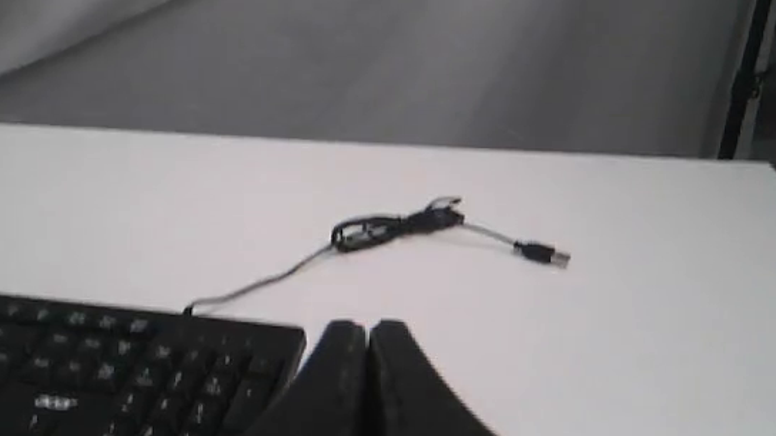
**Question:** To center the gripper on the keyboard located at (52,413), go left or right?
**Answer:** left

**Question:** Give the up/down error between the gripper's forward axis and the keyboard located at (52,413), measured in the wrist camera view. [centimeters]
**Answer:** 14.7 down

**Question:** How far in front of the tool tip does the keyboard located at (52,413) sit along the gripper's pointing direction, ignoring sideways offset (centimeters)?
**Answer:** 20.0

